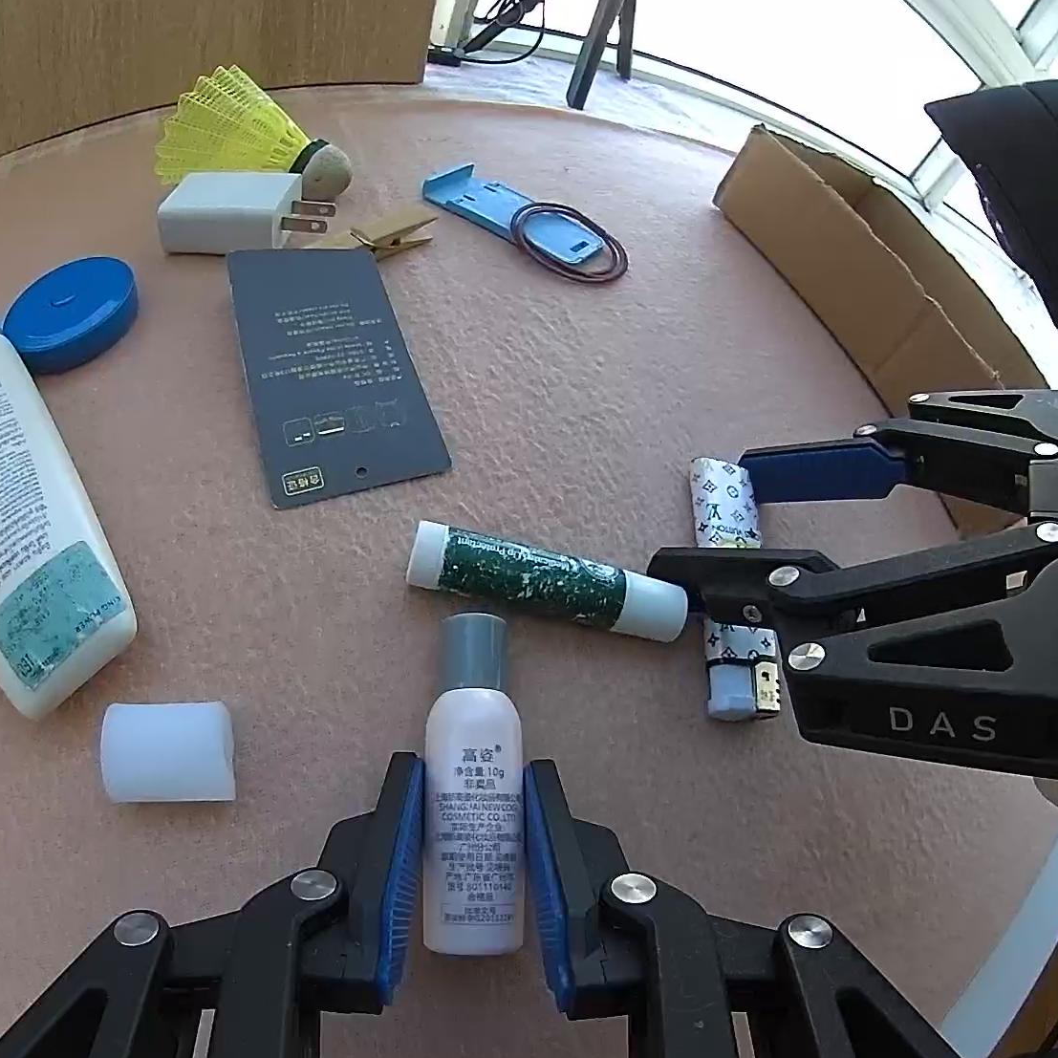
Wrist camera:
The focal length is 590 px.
What is the distance between the camera and the grey cap?
Answer: Maybe 126 millimeters.
What gripper opening do I need for the green-patterned tube?
Answer: Around 14 millimeters, I'd say.
Distance from the grey cap located at (471, 636) to the green-patterned tube located at (450, 559)?
Answer: Just about 19 millimeters.
